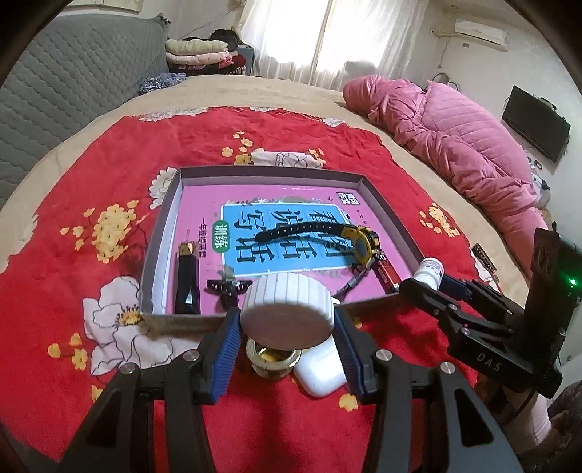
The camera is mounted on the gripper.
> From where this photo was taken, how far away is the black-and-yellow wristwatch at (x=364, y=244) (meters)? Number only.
0.24
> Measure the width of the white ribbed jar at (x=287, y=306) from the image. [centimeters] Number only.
4
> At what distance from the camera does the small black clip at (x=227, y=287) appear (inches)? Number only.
7
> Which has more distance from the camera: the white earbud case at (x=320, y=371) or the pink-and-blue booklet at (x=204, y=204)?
pink-and-blue booklet
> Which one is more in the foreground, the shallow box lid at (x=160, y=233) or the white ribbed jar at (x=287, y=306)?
white ribbed jar
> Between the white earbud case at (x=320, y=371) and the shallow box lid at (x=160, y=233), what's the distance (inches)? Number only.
8
